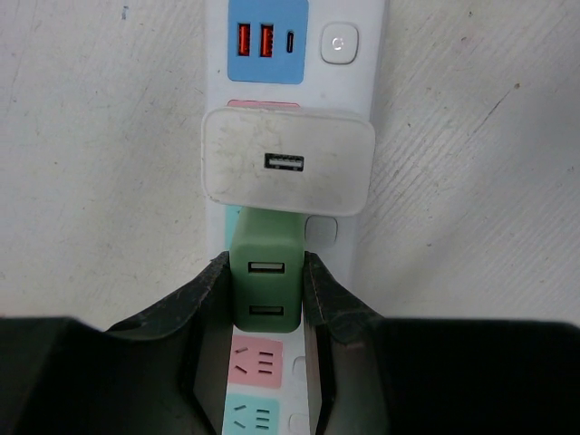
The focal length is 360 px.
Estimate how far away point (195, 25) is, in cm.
18.2
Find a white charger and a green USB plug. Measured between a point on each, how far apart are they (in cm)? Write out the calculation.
White charger: pixel (299, 160), depth ≈ 11.0 cm
Green USB plug: pixel (266, 251), depth ≈ 11.9 cm
Difference across the image ≈ 3.1 cm
Depth difference = 11.9 - 11.0 = 0.9 cm
Straight-line distance = sqrt(difference across the image^2 + depth difference^2) = sqrt(3.1^2 + 0.9^2) = 3.2 cm
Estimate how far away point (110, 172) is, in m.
0.212
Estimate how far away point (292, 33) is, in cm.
15.0
